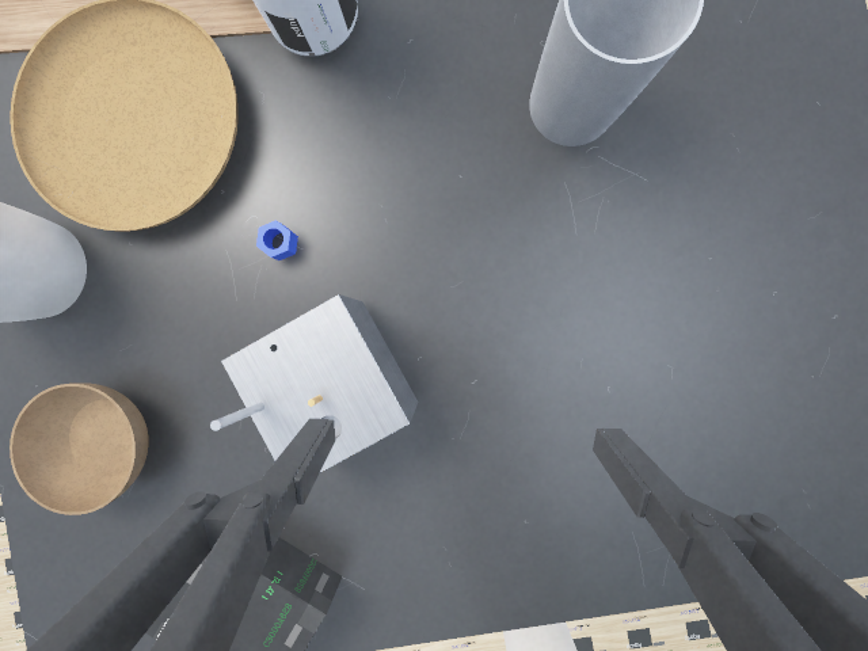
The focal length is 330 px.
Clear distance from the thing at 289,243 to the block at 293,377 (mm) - 61mm
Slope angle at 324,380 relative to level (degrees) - 0°
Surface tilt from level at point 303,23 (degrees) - 90°
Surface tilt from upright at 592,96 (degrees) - 1°
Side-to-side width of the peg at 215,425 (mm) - 5mm
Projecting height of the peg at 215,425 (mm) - 41mm
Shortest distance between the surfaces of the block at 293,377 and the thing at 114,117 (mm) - 127mm
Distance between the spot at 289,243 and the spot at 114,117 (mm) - 187mm
